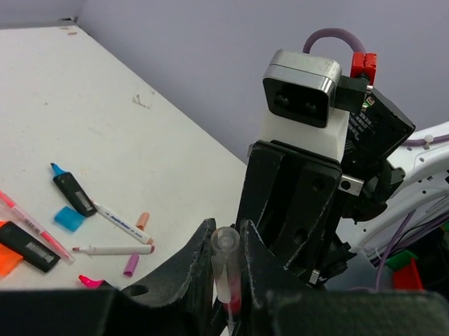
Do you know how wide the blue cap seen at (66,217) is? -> About 1.3 inches across.
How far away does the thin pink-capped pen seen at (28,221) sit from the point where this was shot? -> Maybe 15.3 inches.
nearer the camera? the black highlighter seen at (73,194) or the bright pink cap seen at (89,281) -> The bright pink cap is in front.
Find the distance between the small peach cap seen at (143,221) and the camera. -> 19.5 inches from the camera.
